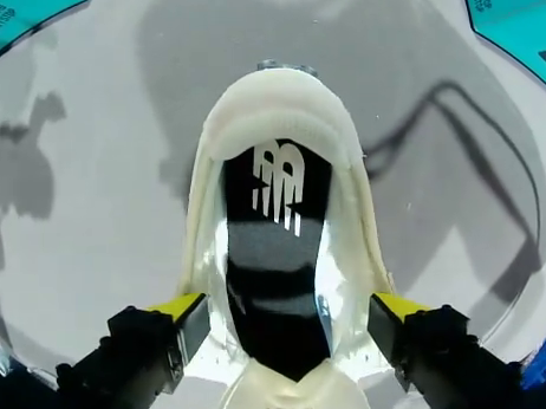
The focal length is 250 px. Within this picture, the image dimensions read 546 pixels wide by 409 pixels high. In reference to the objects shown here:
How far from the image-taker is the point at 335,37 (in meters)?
0.159

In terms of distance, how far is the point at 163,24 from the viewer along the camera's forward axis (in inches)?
5.99

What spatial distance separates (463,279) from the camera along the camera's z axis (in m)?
0.213

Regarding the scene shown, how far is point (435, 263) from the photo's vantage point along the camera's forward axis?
20.6 centimetres

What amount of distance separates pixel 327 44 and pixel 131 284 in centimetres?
26.9

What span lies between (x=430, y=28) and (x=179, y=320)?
28.0cm

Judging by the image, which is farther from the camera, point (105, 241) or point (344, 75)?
point (105, 241)

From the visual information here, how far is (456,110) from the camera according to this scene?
0.172 m

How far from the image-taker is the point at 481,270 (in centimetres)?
21.2

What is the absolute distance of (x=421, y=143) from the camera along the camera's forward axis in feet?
0.589

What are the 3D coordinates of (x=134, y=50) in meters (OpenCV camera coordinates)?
(-0.118, -0.128, 0.156)

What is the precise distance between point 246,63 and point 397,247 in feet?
0.646

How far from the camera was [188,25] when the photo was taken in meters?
0.154

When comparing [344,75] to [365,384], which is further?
[365,384]

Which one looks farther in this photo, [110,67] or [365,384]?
[365,384]

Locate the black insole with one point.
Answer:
(273,254)

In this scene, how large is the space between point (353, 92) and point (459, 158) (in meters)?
0.119

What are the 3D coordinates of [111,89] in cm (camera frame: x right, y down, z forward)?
(-13.8, -9.6, 16.3)
